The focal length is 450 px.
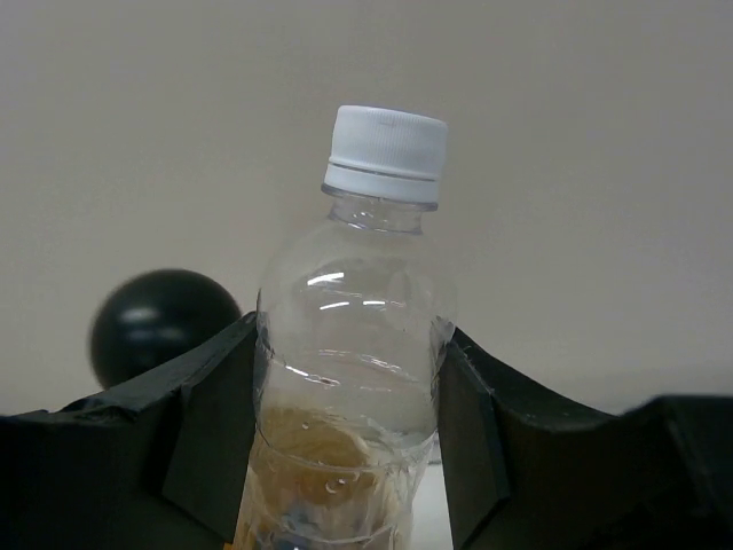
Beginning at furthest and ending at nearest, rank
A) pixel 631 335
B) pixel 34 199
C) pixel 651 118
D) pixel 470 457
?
pixel 631 335 > pixel 34 199 > pixel 651 118 > pixel 470 457

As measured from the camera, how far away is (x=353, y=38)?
31.7 centimetres

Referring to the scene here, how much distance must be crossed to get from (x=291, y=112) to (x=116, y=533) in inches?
13.08

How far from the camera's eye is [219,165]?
382 mm

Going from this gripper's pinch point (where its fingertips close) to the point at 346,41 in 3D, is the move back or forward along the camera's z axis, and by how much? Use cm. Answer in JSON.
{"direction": "forward", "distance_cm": 16.9}

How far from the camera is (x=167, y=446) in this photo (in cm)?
7.6

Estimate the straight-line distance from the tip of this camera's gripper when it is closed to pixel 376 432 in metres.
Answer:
0.034

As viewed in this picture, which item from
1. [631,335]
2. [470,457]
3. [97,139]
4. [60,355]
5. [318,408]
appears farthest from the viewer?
[60,355]

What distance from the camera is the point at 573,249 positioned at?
1.334 ft

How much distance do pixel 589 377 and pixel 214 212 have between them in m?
0.434

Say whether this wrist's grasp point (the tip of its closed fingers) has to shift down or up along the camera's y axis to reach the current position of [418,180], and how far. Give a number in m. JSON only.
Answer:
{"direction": "up", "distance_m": 0.044}

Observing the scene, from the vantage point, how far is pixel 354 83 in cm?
33.5

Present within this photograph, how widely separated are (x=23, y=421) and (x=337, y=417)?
0.101 m

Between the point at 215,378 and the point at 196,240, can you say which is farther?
the point at 196,240

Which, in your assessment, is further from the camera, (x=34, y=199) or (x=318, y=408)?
(x=34, y=199)

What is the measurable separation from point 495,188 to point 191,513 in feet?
1.135

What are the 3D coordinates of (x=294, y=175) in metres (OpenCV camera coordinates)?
(-0.061, -0.088, 0.382)

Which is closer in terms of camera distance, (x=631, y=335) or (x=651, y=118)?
(x=651, y=118)

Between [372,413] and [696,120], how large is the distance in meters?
0.354

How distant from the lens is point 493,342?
0.480 meters

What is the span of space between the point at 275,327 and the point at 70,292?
1.466 feet

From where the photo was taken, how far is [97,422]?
2.36 inches

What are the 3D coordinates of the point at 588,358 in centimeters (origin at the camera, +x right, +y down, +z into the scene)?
(24.0, 8.5, 48.3)

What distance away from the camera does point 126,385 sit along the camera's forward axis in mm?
90

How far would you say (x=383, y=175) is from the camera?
0.399 ft

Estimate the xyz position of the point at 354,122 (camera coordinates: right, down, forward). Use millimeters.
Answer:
(-3, -43, 123)

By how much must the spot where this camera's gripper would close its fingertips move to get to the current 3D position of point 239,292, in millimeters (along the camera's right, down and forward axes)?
(-123, -3, 311)
